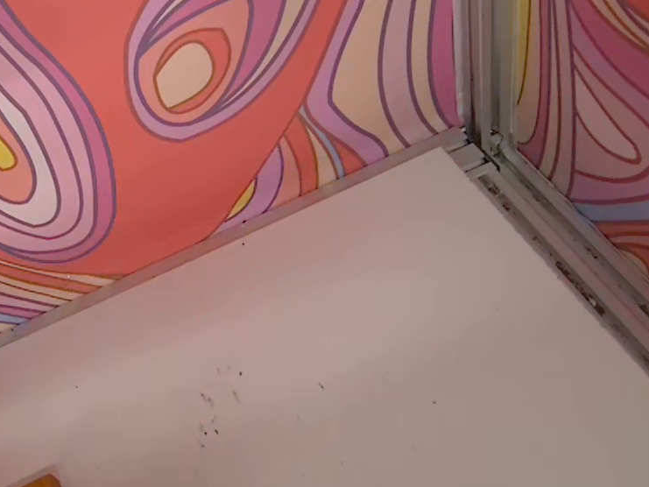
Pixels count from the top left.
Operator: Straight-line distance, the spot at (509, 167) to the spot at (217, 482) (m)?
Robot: 0.411
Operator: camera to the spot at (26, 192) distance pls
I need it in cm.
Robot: 54.4
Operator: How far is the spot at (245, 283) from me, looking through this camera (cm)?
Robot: 61.0
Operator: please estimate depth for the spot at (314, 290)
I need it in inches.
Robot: 23.3
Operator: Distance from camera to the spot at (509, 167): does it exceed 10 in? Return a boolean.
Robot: True
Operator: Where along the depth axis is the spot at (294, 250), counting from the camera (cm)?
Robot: 62.4
